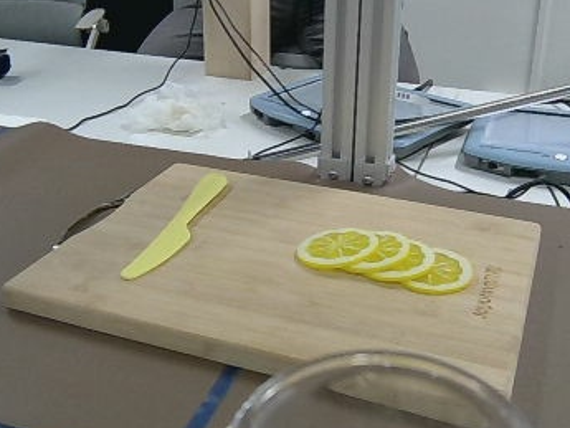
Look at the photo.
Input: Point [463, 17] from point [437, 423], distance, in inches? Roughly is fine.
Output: About 99 inches apart.
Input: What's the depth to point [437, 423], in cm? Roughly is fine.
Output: Somewhere near 15 centimetres.
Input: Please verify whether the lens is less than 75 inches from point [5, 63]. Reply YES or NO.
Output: YES
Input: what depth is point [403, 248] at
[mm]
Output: Roughly 541 millimetres.
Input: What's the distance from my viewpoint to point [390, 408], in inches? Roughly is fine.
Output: Around 6 inches.
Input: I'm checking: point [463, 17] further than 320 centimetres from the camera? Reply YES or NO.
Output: NO
